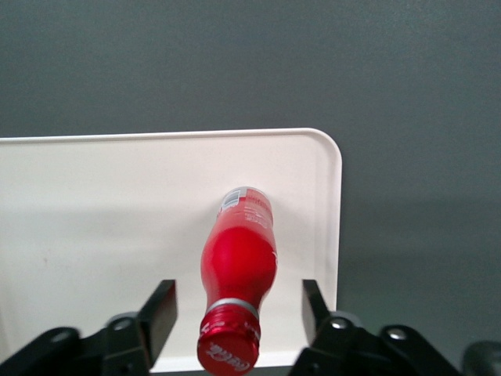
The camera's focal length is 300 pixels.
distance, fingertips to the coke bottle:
0.011 m
